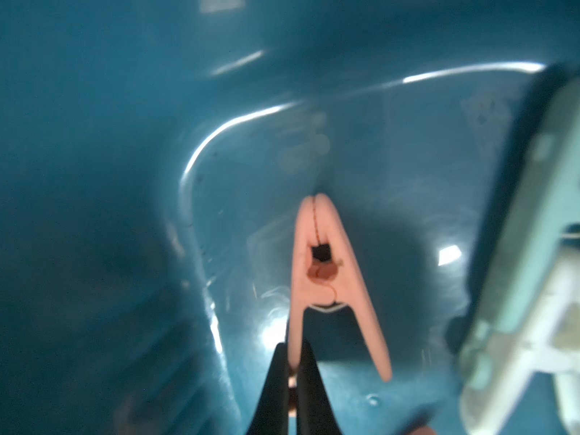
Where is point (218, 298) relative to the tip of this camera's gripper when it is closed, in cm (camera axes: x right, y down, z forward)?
(-3.1, -1.9, 0.5)

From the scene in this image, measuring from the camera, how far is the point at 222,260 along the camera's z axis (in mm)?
94

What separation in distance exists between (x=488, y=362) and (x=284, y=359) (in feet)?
0.197

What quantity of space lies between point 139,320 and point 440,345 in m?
0.100

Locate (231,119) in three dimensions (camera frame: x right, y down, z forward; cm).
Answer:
(-1.8, -2.9, 7.7)

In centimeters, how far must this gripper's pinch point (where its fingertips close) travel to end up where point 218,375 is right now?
3.9

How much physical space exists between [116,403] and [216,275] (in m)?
0.045

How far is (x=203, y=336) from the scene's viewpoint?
4.03 inches

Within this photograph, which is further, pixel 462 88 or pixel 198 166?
pixel 198 166

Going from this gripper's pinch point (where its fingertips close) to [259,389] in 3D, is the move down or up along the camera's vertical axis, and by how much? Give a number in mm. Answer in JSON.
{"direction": "down", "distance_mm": 20}

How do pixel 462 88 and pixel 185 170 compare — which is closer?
pixel 462 88

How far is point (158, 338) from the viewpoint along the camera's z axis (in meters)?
0.088

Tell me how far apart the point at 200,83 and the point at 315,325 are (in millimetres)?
82

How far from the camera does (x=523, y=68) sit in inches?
2.20

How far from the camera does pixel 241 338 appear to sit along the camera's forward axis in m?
0.103

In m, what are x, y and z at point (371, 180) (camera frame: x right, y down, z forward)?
(0.024, -0.010, 0.072)

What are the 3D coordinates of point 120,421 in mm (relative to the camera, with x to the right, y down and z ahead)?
(-52, 58, 75)

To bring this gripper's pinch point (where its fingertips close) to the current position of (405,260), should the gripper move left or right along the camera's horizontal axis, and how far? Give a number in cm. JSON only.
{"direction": "right", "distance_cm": 3.4}

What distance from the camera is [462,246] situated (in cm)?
7.1

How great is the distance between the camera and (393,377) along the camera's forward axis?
89 millimetres

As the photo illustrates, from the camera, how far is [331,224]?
7.5 cm

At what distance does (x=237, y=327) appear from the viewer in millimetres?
102

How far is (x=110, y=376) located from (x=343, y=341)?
0.075 meters

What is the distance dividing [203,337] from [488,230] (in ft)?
0.353
